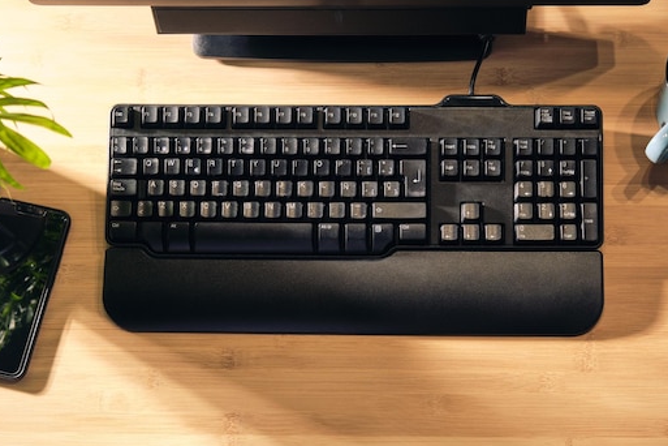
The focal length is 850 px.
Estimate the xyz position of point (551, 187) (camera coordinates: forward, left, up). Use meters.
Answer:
(0.76, -0.20, 0.03)

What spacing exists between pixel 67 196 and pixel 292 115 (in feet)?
0.77

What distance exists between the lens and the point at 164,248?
783 millimetres

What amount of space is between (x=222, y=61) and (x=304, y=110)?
116mm

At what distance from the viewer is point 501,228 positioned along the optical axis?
766 mm

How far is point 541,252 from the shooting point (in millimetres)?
766

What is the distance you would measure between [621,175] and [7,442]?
622mm

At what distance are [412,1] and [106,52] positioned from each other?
311 millimetres

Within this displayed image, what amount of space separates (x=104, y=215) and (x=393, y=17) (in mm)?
335

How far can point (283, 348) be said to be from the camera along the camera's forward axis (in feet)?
2.56

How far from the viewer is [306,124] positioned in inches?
30.9

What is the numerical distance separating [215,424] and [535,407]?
0.95 feet

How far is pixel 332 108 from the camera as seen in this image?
2.58ft

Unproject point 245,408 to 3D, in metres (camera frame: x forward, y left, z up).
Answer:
(0.77, 0.08, -0.17)

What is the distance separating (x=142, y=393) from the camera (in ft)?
2.55

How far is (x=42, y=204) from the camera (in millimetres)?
822

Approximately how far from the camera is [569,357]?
764 millimetres

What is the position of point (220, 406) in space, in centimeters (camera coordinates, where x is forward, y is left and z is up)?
(77, 10, -17)
